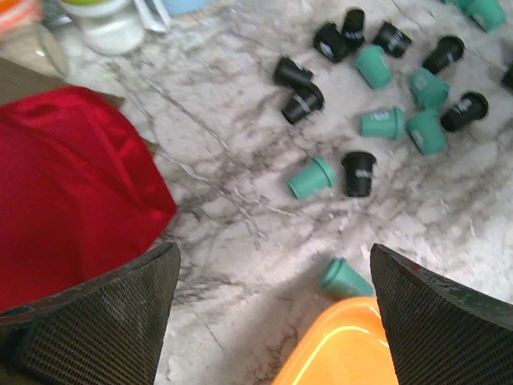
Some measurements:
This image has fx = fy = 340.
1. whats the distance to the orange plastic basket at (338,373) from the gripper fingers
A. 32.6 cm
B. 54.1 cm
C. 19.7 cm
C. 19.7 cm
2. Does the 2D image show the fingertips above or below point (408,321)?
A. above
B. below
A. above
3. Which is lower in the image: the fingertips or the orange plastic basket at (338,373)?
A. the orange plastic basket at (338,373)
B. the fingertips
A. the orange plastic basket at (338,373)
